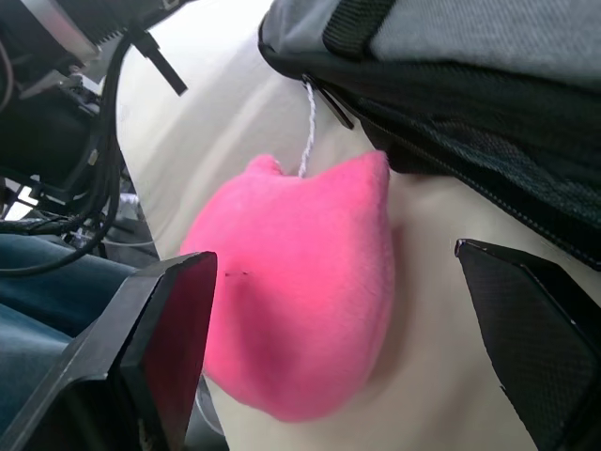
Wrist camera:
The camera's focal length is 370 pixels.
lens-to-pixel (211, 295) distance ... 9.7 cm
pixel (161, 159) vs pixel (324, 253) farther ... pixel (161, 159)
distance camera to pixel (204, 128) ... 29.3 cm
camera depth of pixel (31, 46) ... 16.5 cm
